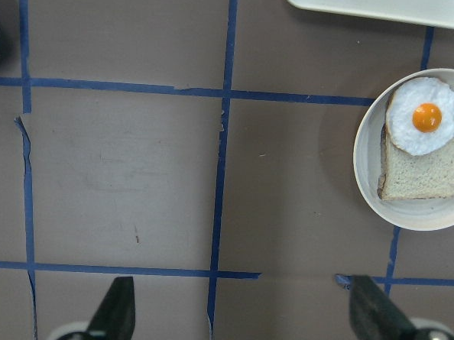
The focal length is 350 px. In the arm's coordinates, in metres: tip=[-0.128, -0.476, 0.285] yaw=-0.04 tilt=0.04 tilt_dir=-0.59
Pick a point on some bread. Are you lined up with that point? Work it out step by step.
Bread: pixel (409, 176)
Spot straight below the gripper: (214, 172)
Gap right in the picture ≈ 0.241 m
Gap up in the picture ≈ -0.009 m
Picture right, in the arm's axes = (cos(yaw), sin(yaw)) = (cos(-0.04), sin(-0.04)) = (0.999, -0.040)
Picture up, in the arm's axes = (-sin(yaw), cos(yaw)) = (0.040, 0.999)
Move = gap right · picture right + gap up · picture up = 0.241 · (0.999, -0.040) + (-0.009) · (0.040, 0.999) = (0.240, -0.019) m
Goal = tip + move = (-0.128, -0.476) + (0.240, -0.019) = (0.112, -0.495) m
Distance to move = √(0.240² + (-0.019)²) = 0.241 m
Lined up (within 0.02 m)? 0.241 ≥ 0.02, so no
